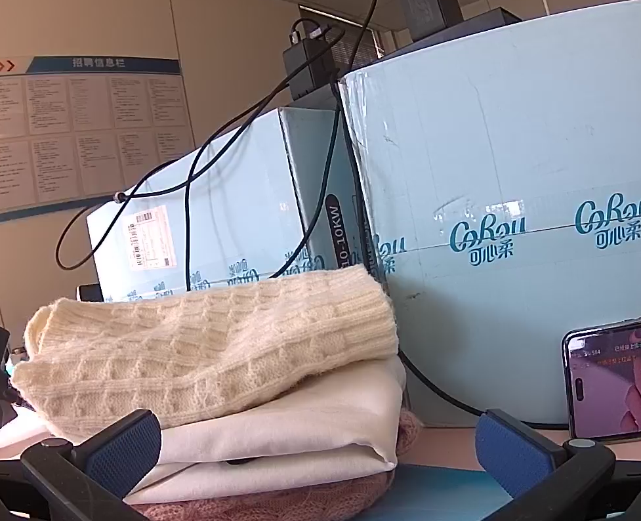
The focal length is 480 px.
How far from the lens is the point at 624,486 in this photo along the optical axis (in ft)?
0.24

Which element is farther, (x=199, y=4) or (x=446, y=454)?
(x=199, y=4)

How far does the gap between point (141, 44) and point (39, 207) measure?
1.09 metres

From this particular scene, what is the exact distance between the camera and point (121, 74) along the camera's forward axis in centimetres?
230.0

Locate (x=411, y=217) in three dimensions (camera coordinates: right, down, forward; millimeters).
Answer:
(64, -31, 344)

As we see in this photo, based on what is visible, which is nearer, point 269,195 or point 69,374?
point 69,374

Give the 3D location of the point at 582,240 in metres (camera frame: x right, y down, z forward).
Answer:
(0.168, -0.015, 0.284)

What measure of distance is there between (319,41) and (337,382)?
39.4cm

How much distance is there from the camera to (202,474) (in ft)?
0.79

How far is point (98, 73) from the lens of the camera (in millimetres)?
2200

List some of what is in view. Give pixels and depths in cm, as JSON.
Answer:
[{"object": "blue boxes", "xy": [628, 175], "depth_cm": 26.3}, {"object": "cream sweater", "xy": [214, 352], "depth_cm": 29.1}]

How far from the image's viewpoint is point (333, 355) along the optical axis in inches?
10.39

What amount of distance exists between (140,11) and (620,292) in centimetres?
283.5

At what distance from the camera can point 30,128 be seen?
192.0cm

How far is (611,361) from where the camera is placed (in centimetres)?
27.0

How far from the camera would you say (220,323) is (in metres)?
0.32

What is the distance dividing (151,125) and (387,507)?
2.50 metres

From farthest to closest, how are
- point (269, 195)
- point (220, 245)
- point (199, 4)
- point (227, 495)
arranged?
point (199, 4)
point (220, 245)
point (269, 195)
point (227, 495)
